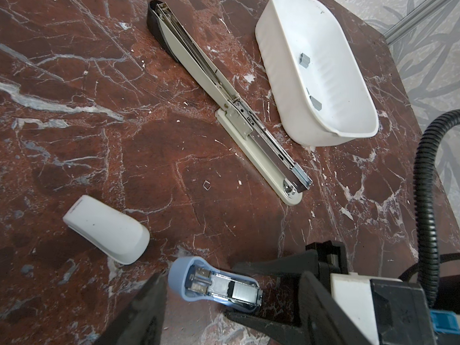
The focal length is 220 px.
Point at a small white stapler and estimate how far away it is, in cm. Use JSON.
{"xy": [105, 232], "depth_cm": 15.4}
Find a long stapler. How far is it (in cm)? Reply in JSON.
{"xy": [225, 98], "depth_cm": 26.2}
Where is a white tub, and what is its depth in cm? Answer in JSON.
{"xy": [276, 22], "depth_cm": 31.6}
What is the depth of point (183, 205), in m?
0.223
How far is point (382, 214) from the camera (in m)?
0.387
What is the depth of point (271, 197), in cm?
28.0
